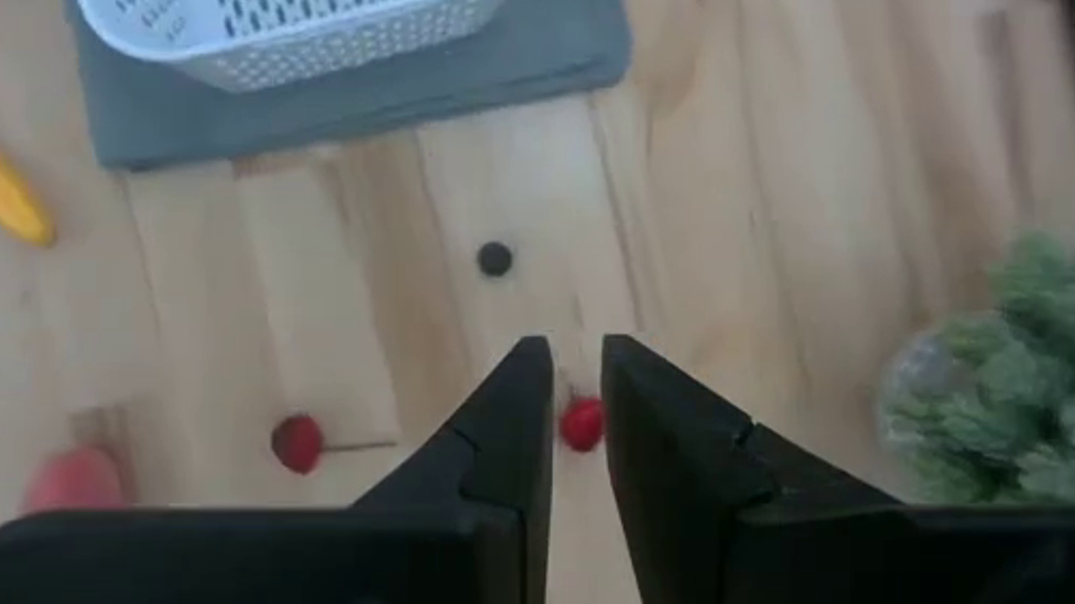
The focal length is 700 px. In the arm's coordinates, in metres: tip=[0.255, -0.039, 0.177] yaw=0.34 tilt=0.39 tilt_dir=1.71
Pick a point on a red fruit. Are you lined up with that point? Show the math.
Red fruit: at (296, 440)
Where the gripper would land: (497, 294)
Offset right in the picture ~ -0.082 m
Offset up in the picture ~ -0.058 m
Picture right, in the arm's axes = (cos(yaw), sin(yaw)) = (cos(0.34), sin(0.34)) = (0.943, 0.333)
Picture up, in the arm's axes = (-sin(yaw), cos(yaw)) = (-0.333, 0.943)
Move = offset right * picture right + offset up * picture up = -0.082 * (0.943, 0.333) + (-0.058) * (-0.333, 0.943) = (-0.058, -0.082) m
Target = tip + move = (0.255, -0.039) + (-0.058, -0.082) = (0.197, -0.121) m
Distance to move = sqrt((-0.058)**2 + (-0.082)**2) = 0.100 m
Lined up (within 0.02 m)? 0.100 >= 0.02, so no
